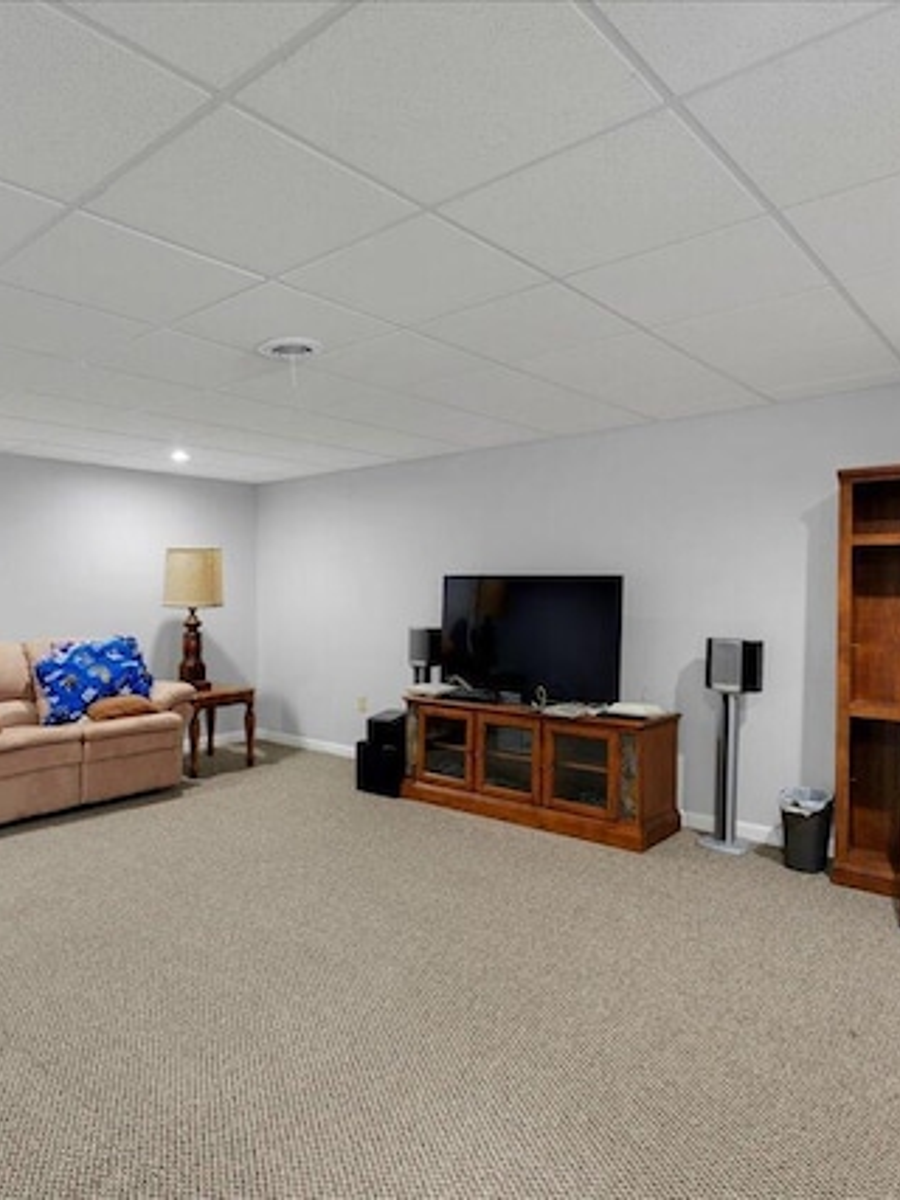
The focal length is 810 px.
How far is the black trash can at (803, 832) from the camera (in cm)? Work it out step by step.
Edge pixels: (801, 802), (801, 872)
Physical size ≈ 32.7 cm
Size in pixels = 872 − 802 = 70 px
Distance = focal length × physical size / size in pixels = 810 × 32.7 / 70 = 378.4 cm
